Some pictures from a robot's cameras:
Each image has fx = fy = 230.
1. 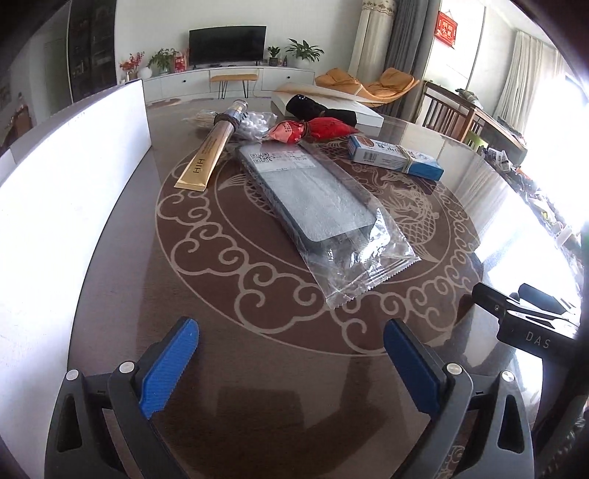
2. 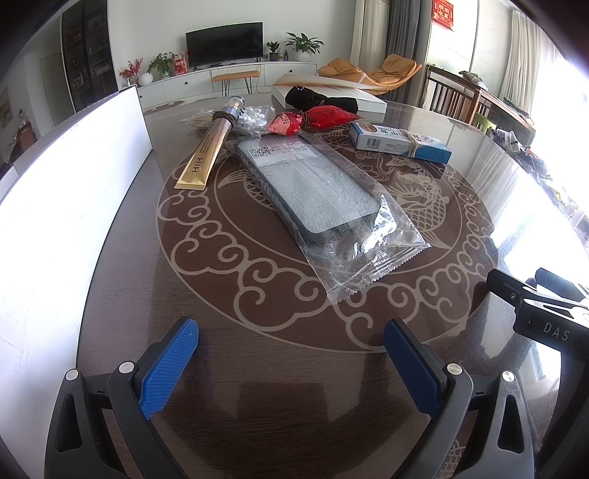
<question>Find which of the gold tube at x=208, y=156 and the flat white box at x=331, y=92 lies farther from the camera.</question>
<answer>The flat white box</answer>
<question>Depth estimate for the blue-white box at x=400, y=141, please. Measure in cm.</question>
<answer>Roughly 22.6 cm</answer>
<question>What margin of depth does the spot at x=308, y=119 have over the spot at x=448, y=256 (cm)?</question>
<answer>Roughly 7.1 cm</answer>
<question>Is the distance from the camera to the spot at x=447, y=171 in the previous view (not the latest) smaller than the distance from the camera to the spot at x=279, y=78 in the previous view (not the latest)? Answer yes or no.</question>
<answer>Yes</answer>
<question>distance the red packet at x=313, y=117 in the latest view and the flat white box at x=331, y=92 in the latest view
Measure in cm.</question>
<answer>Roughly 20.5 cm</answer>
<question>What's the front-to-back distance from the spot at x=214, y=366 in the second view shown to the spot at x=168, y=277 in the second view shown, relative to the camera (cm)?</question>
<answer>Roughly 3.0 cm</answer>
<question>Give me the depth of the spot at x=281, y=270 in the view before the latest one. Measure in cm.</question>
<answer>Roughly 14.6 cm</answer>
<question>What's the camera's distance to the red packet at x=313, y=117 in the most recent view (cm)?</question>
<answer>Roughly 22.0 cm</answer>
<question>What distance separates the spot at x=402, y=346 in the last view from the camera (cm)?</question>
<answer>Roughly 8.7 cm</answer>
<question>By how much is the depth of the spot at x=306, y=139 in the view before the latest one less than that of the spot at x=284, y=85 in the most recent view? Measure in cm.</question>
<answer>8.5 cm</answer>
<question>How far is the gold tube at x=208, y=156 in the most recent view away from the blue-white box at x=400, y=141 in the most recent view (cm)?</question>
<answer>Roughly 21.8 cm</answer>
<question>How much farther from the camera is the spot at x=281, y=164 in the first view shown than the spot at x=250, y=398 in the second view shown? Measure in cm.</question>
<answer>11.2 cm</answer>
